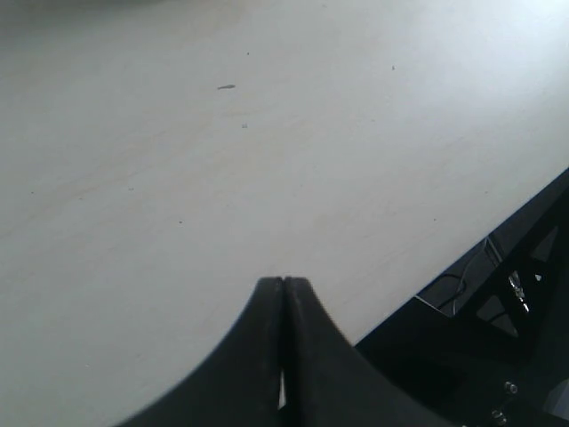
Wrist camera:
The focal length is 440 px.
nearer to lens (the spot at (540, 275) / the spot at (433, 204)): The spot at (433, 204)
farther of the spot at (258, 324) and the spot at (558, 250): The spot at (558, 250)
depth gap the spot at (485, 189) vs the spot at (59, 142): 104 millimeters
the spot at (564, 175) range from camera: 430 millimeters
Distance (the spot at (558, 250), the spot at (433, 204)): 171 millimeters
